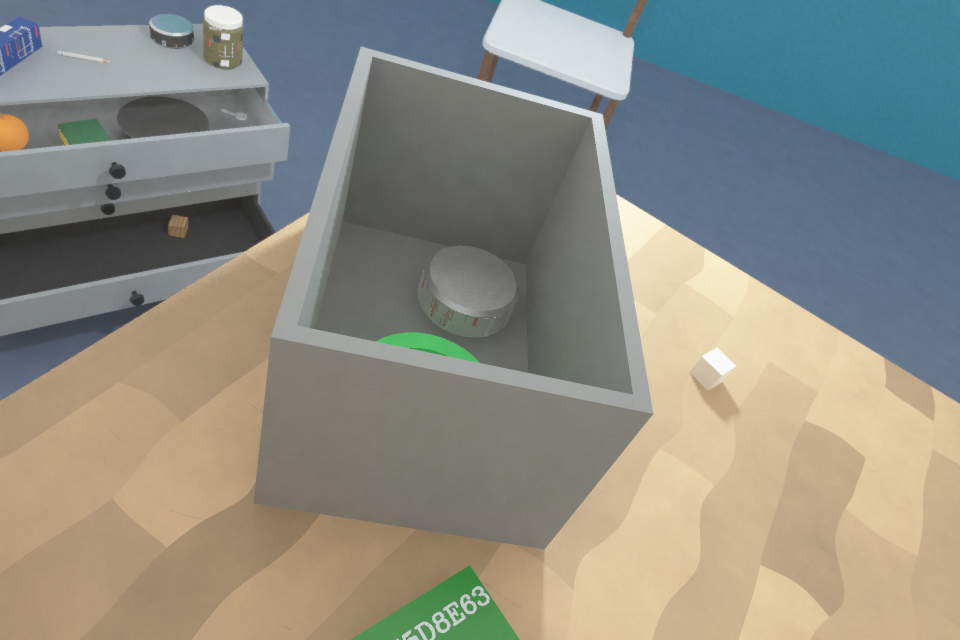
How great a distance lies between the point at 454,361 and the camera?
0.361m

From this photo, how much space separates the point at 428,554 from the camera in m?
0.469

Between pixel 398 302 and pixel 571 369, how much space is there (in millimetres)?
186

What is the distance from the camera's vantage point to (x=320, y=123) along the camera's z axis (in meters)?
2.278

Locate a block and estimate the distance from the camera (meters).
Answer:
(712,369), 0.636 meters

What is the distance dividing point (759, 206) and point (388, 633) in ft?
8.666

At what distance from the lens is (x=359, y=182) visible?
0.624 m

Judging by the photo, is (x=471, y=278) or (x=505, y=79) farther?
(x=505, y=79)

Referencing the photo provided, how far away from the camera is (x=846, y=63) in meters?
3.155

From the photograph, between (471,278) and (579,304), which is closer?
(579,304)

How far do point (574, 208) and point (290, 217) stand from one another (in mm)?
1522

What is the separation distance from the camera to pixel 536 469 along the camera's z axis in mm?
419

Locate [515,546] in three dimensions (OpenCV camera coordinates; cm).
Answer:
(2.5, 15.7, 49.1)

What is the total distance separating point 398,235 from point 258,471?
0.975ft

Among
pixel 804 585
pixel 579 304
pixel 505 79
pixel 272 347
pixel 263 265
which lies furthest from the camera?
pixel 505 79

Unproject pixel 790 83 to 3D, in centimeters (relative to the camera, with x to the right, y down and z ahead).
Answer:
(143.2, -109.1, 326.2)

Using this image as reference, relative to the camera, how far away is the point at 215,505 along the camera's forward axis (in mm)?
451

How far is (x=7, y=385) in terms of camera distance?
55.39 inches
